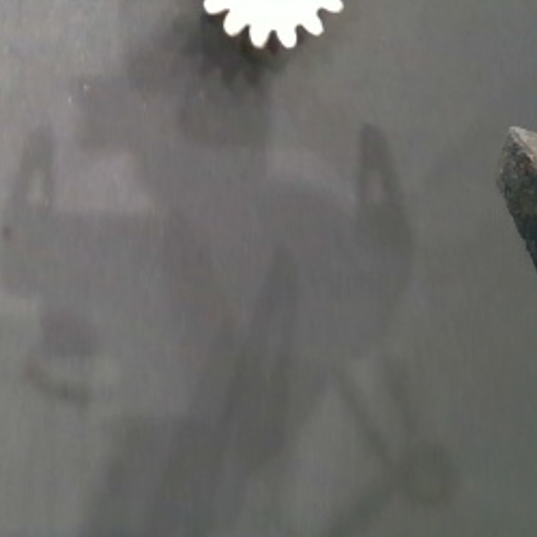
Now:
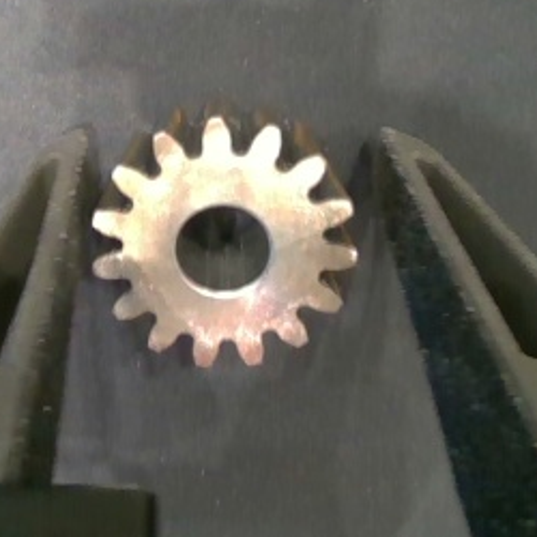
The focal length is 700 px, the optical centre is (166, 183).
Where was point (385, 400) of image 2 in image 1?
[364, 124]
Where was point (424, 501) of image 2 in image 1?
[390, 203]
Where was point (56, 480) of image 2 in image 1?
[138, 185]
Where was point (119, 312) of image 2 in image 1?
[207, 8]
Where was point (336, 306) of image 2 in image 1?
[339, 8]
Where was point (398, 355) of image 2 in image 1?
[373, 90]
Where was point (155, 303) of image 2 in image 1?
[231, 3]
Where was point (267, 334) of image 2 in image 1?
[289, 72]
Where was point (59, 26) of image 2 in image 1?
out of view
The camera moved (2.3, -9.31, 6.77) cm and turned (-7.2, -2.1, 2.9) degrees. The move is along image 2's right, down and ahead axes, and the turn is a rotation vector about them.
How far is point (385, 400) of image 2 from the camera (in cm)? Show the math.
Same point in image 1: (364, 124)
Lens distortion: small
Without the rotation = (364, 124) rotated by (7.2, 2.1, -2.9) degrees = (391, 22)
Disparity in y = 22 - 400 = -378 px
Pixels from centre = 22 - 183 = -161 px
Depth = (focal length * move down - pixels from centre * move ahead) / disparity = (700 * (-9.31) - (-161) * 6.77) / (-378) = (-6517 - (-1089.97)) / (-378) = -5427.03 / (-378) = 14.4 cm
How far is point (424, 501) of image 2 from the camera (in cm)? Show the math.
Same point in image 1: (390, 203)
Lens distortion: small
Without the rotation = (390, 203) rotated by (7.2, 2.1, -2.9) degrees = (418, 102)
Disparity in y = 102 - 501 = -399 px
Pixels from centre = 102 - 183 = -81 px
Depth = (focal length * move down - pixels from centre * move ahead) / disparity = (700 * (-9.31) - (-81) * 6.77) / (-399) = (-6517 - (-548.37)) / (-399) = -5968.63 / (-399) = 15.0 cm
